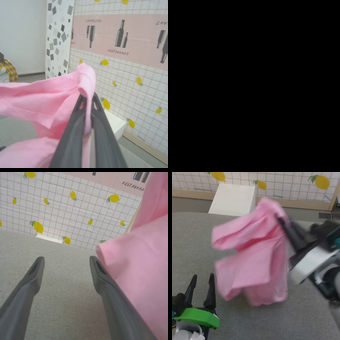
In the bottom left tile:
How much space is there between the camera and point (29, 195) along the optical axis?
28.57 inches

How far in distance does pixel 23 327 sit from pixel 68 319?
15.0 centimetres

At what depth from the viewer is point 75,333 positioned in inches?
7.13

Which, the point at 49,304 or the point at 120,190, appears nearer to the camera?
the point at 49,304

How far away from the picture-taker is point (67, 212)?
2.681 ft

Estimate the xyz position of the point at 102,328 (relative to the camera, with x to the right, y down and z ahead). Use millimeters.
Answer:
(31, 125, 206)

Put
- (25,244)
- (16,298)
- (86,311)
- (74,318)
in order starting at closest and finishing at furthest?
(16,298) → (74,318) → (86,311) → (25,244)

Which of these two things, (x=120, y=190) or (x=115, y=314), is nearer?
(x=115, y=314)

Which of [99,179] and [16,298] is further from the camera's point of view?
[99,179]

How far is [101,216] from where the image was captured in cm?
85.8

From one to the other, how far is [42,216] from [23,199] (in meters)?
0.176

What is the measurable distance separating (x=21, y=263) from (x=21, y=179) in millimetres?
715

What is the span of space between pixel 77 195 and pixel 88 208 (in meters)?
0.118

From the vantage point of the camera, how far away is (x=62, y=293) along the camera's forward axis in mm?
232

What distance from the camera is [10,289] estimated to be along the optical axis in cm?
19.4

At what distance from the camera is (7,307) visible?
55mm

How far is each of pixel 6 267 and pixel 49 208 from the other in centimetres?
67.7

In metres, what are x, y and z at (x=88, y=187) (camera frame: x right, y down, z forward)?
(0.029, -0.455, 0.749)

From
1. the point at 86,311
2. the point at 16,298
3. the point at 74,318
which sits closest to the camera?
the point at 16,298

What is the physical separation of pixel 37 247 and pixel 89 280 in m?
0.192

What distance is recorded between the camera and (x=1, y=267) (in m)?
0.227

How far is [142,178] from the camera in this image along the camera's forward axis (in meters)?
0.761

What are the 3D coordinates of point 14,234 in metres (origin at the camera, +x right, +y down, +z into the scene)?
(-0.259, -0.082, 0.384)
